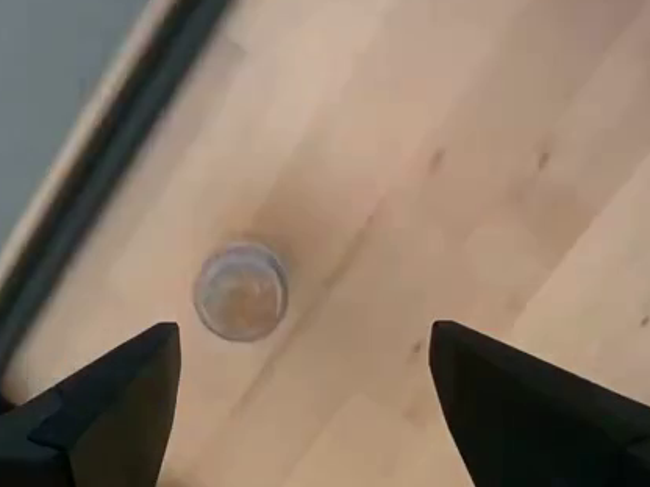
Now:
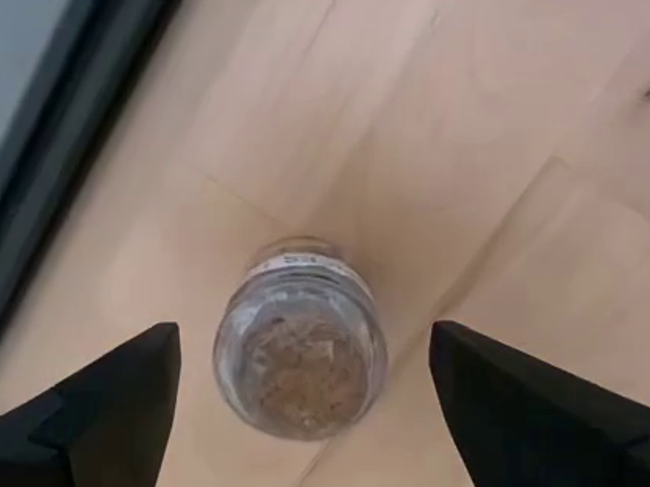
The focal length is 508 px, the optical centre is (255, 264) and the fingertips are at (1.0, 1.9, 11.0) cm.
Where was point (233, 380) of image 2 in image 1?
[205, 305]
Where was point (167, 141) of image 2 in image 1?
[165, 172]
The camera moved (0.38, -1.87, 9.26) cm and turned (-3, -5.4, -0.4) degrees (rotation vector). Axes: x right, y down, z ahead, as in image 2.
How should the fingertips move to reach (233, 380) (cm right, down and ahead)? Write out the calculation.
Same point in image 1: (205, 305)
Lens distortion: small
Corrected for the turn = (205, 305) rotated by (3, 5.4, 0.4) degrees = (253, 278)
Parallax in y = 278 - 380 = -102 px
Pixels from centre = 278 - 264 = 14 px
Depth = (focal length * move down - pixels from centre * move ahead) / parallax = (508 * (-1.87) - 14 * 9.26) / (-102) = (-949.96 - 129.64) / (-102) = -1079.6 / (-102) = 10.6 cm
Right of the camera = (x - centre x) * depth / focal length = (233 - 255) * 10.6 / 508 = -0.5 cm
Down from the camera = (y - centre y) * depth / focal length = (380 - 264) * 10.6 / 508 = 2.4 cm
Offset = (right, down, depth) - fingertips = (-0.5, 2.4, 10.6) - (1.0, 1.9, 11.0) = (-1.5, 0.5, -0.4) cm
Between the fingers? yes
